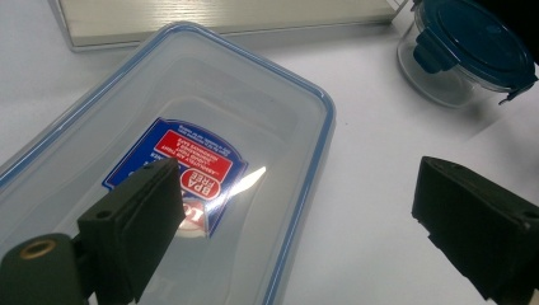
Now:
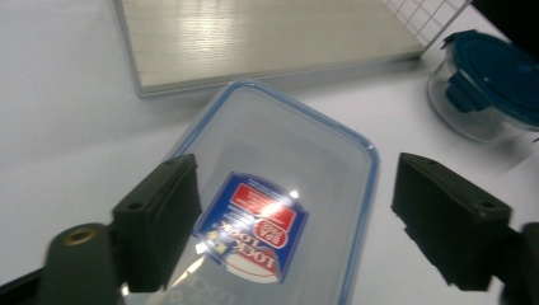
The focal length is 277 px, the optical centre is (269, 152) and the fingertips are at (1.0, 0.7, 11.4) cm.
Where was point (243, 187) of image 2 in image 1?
[171, 134]
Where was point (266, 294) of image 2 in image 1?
[190, 251]
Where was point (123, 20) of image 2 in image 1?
out of view
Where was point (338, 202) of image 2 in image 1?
[284, 153]
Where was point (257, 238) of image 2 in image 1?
[183, 188]
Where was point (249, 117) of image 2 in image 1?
[187, 62]
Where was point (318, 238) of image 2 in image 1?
[257, 190]
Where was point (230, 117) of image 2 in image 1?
[164, 61]
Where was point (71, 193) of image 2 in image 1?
out of view
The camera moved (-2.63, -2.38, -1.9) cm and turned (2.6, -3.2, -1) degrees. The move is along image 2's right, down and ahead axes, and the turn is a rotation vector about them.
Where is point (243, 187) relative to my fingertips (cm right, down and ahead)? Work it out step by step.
Same point in image 1: (171, 134)
Lens distortion: small
Without the rotation = (171, 134) rotated by (-2.6, 3.2, 1) degrees = (188, 145)
Disparity in x = 188 - 243 = -55 px
Pixels from centre = 188 - 269 = -81 px
Depth = (focal length * move right - pixels from centre * move ahead) / disparity = (277 * (-2.63) - (-81) * (-1.9)) / (-55) = (-728.51 - 153.9) / (-55) = -882.41 / (-55) = 16.0 cm
Right of the camera = (x - centre x) * depth / focal length = (243 - 269) * 16.0 / 277 = -1.5 cm
Down from the camera = (y - centre y) * depth / focal length = (187 - 152) * 16.0 / 277 = 2.0 cm
Offset = (right, down, depth) - fingertips = (-1.5, 2.0, 16.0) - (1.0, 0.7, 11.4) = (-2.5, 1.3, 4.6) cm
Between the fingers? no
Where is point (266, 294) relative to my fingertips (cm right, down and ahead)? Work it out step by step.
Same point in image 1: (190, 251)
Lens distortion: small
Without the rotation = (190, 251) rotated by (-2.6, 3.2, 1) degrees = (203, 263)
Disparity in x = 203 - 266 = -63 px
Pixels from centre = 203 - 269 = -66 px
Depth = (focal length * move right - pixels from centre * move ahead) / disparity = (277 * (-2.63) - (-66) * (-1.9)) / (-63) = (-728.51 - 125.4) / (-63) = -853.91 / (-63) = 13.6 cm
Right of the camera = (x - centre x) * depth / focal length = (266 - 269) * 13.6 / 277 = -0.1 cm
Down from the camera = (y - centre y) * depth / focal length = (294 - 152) * 13.6 / 277 = 7.0 cm
Offset = (right, down, depth) - fingertips = (-0.1, 7.0, 13.6) - (1.0, 0.7, 11.4) = (-1.1, 6.3, 2.2) cm
Between the fingers? no
